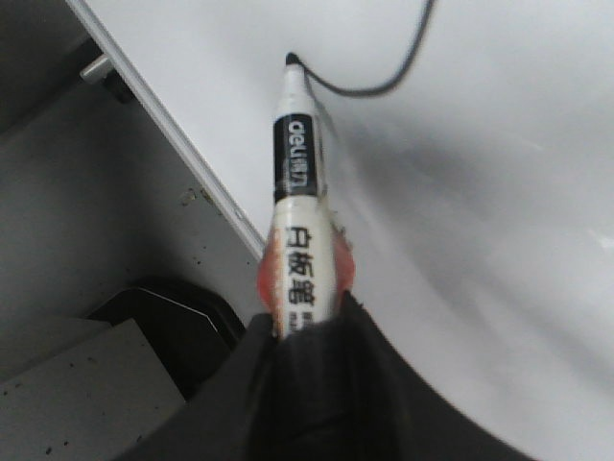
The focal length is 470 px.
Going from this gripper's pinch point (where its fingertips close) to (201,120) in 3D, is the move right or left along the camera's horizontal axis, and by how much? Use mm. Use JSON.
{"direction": "left", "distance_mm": 54}

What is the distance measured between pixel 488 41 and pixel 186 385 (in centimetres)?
78.4

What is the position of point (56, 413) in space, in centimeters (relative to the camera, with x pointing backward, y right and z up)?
(-54.9, -28.6, -22.3)

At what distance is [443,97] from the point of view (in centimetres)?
12.1

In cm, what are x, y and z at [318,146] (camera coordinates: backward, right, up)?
(-13.8, 0.4, 2.1)

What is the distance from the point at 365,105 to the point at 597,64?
0.213 feet

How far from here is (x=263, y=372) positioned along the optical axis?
87mm

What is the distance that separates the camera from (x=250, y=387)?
8.0 cm

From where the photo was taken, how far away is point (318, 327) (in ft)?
0.34

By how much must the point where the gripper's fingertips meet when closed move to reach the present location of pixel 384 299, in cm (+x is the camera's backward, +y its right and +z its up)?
(-6.9, 2.8, 0.1)

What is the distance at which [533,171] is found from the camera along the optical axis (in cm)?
11.1

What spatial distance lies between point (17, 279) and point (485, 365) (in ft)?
3.44

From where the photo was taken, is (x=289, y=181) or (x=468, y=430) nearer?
(x=468, y=430)

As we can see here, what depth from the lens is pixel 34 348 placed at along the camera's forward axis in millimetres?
670

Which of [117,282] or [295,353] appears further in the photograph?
[117,282]

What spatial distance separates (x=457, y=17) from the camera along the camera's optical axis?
0.358ft

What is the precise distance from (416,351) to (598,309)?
0.08 m

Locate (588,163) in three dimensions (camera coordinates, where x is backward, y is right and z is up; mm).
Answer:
(-101, 60, 12)

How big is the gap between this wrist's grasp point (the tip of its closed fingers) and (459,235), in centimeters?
5.6

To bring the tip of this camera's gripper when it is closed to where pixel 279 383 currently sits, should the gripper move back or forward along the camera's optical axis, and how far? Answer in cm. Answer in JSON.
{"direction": "back", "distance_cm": 3.5}

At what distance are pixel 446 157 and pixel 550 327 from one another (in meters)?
0.05

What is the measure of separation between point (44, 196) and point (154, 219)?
248 mm

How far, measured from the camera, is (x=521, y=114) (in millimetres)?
108

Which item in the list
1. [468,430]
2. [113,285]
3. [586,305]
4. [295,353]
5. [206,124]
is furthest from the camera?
[113,285]

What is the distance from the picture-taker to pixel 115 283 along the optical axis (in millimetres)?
967

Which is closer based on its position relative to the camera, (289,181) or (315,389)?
(315,389)

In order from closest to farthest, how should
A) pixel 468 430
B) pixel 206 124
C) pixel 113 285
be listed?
1. pixel 468 430
2. pixel 206 124
3. pixel 113 285
